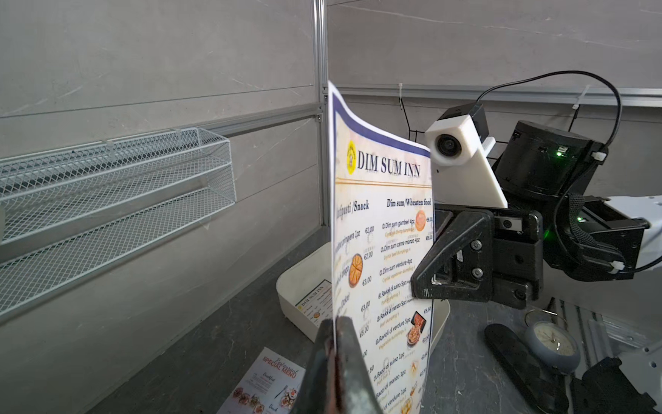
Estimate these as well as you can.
nearest to cam (the spot at pixel 144,217|the spot at pixel 383,44) = the spot at pixel 144,217
the spot at pixel 300,222 z distance from camera = 92.4 centimetres
Distance (the spot at pixel 315,210, the spot at pixel 579,160) = 81.3 centimetres
the spot at pixel 426,362 depth (from camera) = 20.1 centimetres
